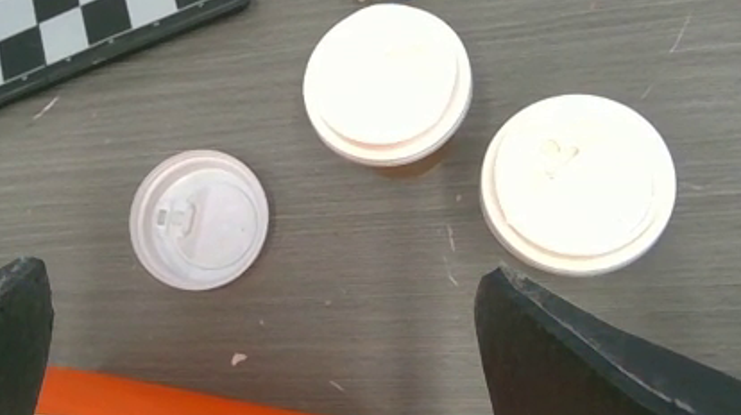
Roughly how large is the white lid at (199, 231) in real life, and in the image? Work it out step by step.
Real size ~ 9.1 cm
Edge pixels: (199, 151), (199, 288)
Size in the image = 288 - 151 = 137 px
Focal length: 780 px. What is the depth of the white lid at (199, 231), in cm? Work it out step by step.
Distance = focal length * real size / size in the image = 780 * 9.1 / 137 = 51.8 cm
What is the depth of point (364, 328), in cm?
47.7
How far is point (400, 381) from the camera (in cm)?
46.3
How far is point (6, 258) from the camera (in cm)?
55.9
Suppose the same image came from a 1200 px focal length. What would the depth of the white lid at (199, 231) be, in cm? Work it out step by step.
Distance = focal length * real size / size in the image = 1200 * 9.1 / 137 = 79.7 cm
